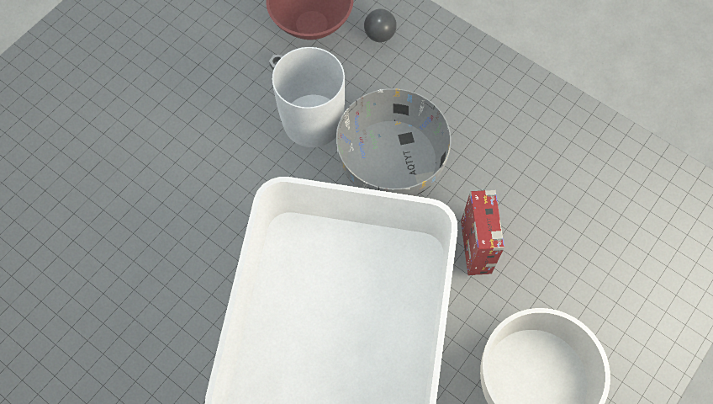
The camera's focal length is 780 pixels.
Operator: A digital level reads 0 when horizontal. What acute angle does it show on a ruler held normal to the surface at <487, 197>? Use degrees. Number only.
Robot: 90
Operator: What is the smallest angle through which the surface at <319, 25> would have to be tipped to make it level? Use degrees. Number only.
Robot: 0
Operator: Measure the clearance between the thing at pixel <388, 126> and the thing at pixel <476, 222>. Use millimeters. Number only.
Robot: 48
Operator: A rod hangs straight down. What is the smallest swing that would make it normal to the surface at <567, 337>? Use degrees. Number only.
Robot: 80
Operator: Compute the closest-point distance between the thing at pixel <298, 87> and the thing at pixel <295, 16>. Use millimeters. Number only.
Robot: 52
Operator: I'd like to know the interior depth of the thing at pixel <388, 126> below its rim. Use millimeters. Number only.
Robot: 55
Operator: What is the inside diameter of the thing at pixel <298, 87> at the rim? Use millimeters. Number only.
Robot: 80
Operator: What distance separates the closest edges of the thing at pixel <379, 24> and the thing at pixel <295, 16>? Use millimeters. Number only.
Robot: 24
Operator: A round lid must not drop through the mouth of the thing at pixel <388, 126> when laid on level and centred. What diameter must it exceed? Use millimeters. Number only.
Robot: 132
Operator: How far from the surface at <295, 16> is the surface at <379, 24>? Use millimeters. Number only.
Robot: 123
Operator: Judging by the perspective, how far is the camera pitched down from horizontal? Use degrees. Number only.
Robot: 66
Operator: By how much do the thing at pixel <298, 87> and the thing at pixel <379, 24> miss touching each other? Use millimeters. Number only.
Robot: 96
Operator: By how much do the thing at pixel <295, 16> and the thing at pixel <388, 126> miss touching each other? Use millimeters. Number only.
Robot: 107
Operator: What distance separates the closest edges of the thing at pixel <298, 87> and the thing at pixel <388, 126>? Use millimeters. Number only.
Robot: 6
